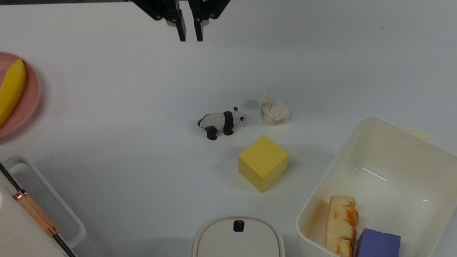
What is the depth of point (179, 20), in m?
0.651
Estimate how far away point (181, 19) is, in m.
0.667
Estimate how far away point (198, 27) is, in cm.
65.8
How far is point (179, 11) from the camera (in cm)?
65.4
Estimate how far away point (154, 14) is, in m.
0.633
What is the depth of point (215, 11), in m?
0.630
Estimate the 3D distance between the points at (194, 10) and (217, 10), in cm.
2.8
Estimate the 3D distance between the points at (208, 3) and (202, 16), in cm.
1.8
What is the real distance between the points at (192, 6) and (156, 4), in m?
0.053
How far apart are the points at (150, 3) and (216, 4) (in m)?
0.079
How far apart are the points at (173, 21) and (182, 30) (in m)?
0.024
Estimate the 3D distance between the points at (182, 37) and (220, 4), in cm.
8.2
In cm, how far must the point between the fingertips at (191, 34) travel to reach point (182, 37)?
1.7
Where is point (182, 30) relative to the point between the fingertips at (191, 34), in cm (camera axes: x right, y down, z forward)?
-0.9, 0.0, -2.1
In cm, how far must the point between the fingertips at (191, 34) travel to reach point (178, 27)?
3.2
